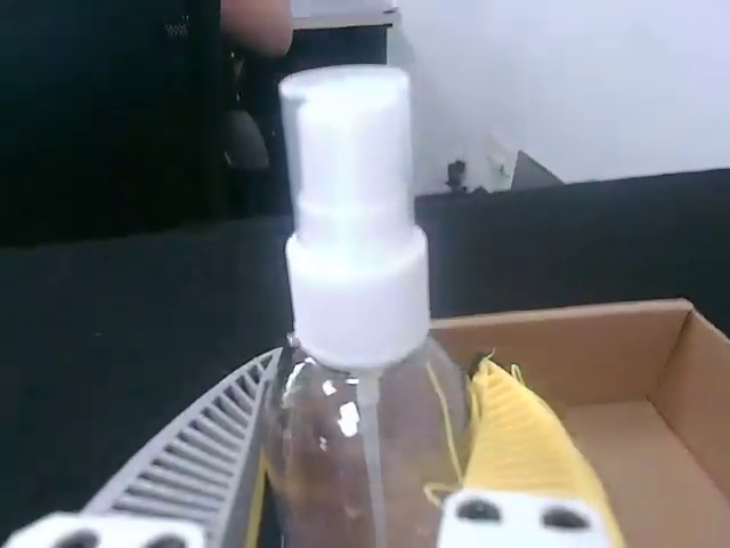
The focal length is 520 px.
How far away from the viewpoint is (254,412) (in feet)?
0.34

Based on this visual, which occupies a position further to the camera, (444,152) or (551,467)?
(444,152)

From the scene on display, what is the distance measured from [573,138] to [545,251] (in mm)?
930

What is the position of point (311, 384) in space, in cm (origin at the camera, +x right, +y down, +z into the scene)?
(-0.8, 2.2, 9.9)

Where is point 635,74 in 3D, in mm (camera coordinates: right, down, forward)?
(508, -344, 932)

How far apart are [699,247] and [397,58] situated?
160.0 centimetres

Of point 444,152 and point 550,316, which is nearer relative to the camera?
point 550,316

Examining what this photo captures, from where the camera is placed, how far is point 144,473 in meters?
0.09

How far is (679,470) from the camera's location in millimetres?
210

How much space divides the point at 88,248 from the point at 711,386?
36.3 centimetres

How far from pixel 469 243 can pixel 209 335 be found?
0.18 metres

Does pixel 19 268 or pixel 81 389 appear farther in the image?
pixel 19 268

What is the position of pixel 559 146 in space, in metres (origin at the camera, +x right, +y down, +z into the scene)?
(0.486, -0.282, 1.221)

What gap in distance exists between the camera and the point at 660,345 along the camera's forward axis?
0.22 metres

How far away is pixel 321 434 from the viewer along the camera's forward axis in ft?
0.32

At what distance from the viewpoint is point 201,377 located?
0.848ft

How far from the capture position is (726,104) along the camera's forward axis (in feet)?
2.46

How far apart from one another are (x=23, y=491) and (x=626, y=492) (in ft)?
0.78

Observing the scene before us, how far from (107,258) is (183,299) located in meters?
0.08

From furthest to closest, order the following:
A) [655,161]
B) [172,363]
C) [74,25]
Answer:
[655,161], [74,25], [172,363]

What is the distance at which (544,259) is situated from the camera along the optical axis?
1.121 feet

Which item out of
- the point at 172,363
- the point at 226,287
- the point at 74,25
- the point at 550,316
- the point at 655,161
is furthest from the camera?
the point at 655,161

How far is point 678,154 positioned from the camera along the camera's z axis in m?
0.86
